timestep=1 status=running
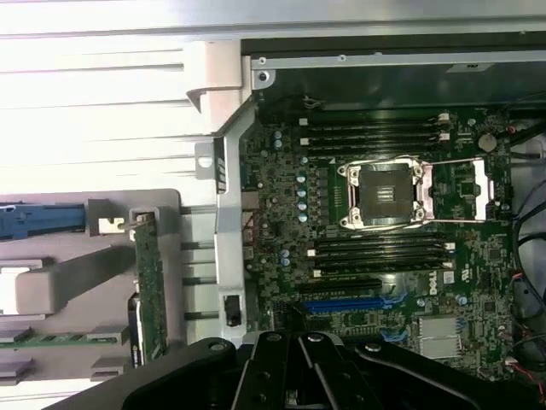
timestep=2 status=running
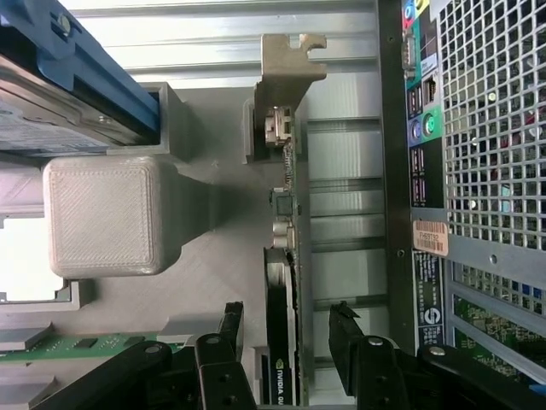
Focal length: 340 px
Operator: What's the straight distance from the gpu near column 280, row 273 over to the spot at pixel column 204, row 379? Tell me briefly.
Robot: 0.071 m
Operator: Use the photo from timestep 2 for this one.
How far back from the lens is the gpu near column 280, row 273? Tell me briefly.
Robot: Approximately 0.146 m.
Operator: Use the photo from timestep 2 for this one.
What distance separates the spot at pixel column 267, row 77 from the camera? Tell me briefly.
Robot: The camera is 0.098 m from the spot at pixel column 267, row 77.
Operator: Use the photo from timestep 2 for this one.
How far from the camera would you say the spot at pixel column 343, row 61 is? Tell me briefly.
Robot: 0.224 m, roughly.
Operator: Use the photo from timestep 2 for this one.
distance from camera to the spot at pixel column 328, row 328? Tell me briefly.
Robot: 0.229 m.
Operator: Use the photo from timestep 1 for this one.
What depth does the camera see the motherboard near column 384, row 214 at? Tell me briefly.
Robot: About 0.361 m.
